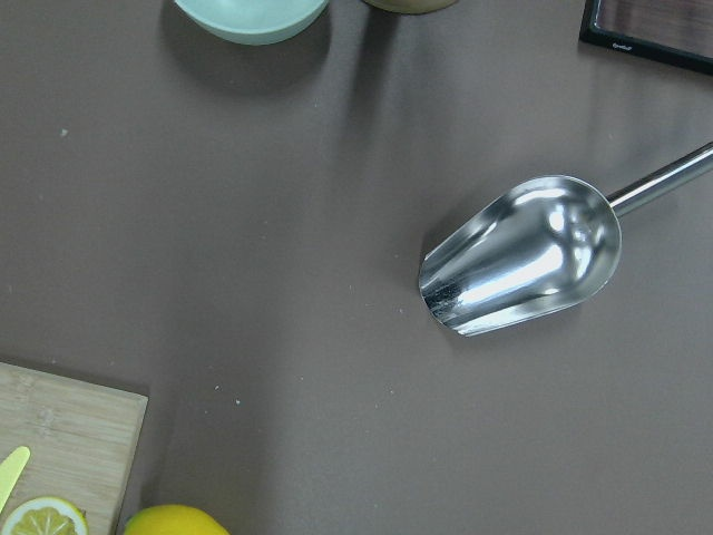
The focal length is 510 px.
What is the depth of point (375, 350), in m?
0.403
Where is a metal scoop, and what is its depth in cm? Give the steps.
Position in the image: (540, 250)
Edges: (554, 176), (590, 295)
Size in pixels = √((590 - 554)² + (295 - 176)²) = 124 px
Physical size ≈ 9.3 cm
Distance = focal length × physical size / size in pixels = 510 × 9.3 / 124 = 38.2 cm
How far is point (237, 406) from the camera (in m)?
0.394
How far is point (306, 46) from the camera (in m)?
0.416
